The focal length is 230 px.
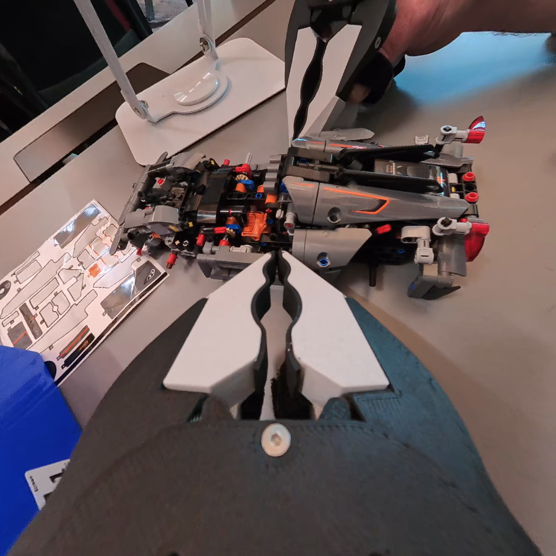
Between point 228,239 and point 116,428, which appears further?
point 228,239

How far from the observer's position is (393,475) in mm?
44

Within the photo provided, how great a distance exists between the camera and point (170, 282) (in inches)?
8.24

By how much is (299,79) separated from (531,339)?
25.4 centimetres

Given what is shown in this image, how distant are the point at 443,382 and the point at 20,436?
25.3 centimetres

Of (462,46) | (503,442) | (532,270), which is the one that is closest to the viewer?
(503,442)

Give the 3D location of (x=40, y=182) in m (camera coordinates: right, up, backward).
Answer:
(-0.327, 0.132, -0.322)

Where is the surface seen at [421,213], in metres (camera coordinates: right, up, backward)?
(0.080, 0.036, -0.131)

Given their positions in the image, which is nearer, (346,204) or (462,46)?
(346,204)

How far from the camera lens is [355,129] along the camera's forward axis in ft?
0.562

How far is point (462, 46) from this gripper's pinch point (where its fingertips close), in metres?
0.326

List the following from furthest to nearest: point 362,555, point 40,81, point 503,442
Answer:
point 40,81
point 503,442
point 362,555

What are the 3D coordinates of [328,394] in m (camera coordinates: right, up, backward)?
(0.014, -0.032, -0.065)

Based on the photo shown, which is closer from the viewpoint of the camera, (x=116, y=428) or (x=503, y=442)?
(x=116, y=428)

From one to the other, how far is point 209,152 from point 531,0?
0.305 m

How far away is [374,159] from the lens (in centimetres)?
14.1

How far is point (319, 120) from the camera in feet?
0.636

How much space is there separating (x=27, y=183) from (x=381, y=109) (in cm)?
45.7

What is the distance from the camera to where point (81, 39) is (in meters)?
0.765

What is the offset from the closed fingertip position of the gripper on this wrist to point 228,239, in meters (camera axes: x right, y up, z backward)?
(-0.038, 0.014, -0.024)

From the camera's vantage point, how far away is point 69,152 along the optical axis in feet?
1.079

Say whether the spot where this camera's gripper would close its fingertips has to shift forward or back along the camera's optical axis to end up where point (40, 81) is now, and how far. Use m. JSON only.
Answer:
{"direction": "forward", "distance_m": 0.608}

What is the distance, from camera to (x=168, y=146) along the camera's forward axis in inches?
11.13

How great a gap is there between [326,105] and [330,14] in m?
0.064

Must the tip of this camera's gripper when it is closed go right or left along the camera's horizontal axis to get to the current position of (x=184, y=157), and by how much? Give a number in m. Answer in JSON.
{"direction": "left", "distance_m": 0.083}

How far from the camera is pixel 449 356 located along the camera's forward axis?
0.147m

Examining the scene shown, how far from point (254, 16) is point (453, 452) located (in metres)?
0.572
